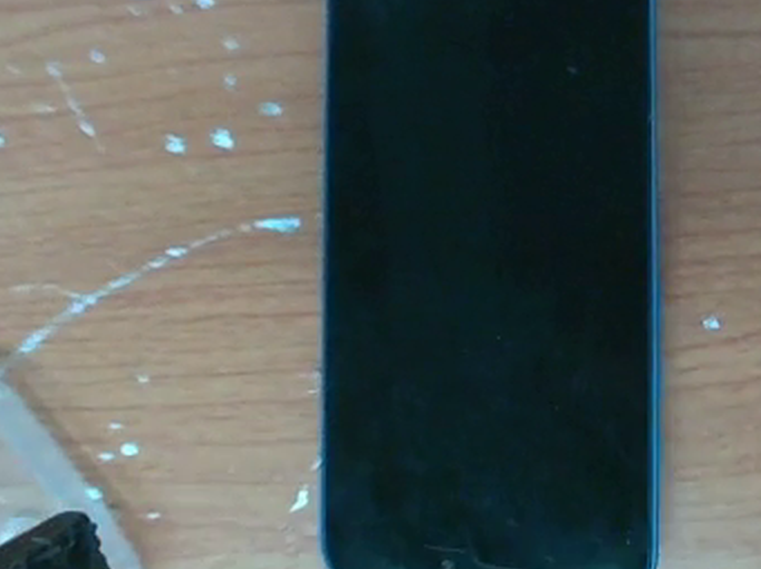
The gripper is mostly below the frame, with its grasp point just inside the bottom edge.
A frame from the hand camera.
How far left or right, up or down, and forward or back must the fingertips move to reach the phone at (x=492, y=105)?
0.2 inches right, 0.7 inches up, 4.3 inches forward

